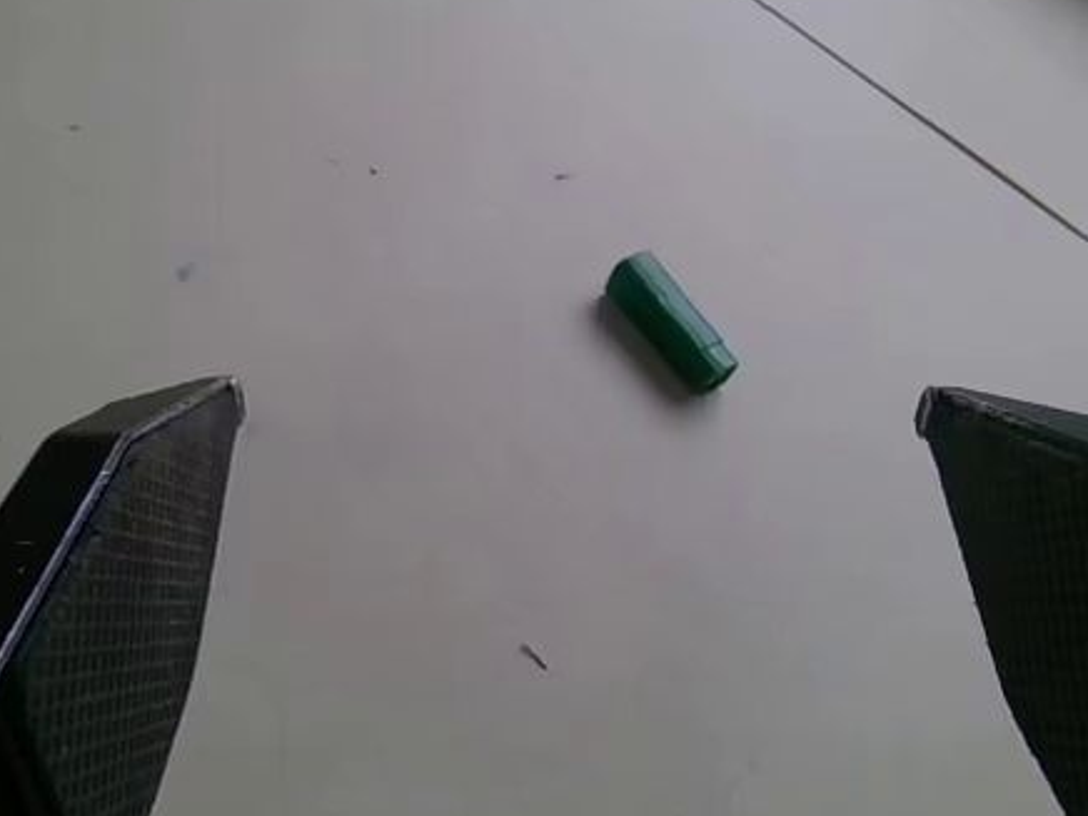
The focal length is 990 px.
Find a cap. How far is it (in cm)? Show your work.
Position in the image: (670, 320)
Edges: (618, 265), (725, 381)
Span in pixels = √((725 − 618)² + (381 − 265)²) = 158 px
True span ≈ 3.3 cm
Distance = focal length × true span ÷ span in pixels = 990 × 3.3 ÷ 158 = 20.7 cm
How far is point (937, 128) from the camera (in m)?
0.27
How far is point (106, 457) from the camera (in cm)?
7.3
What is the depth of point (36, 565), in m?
0.06
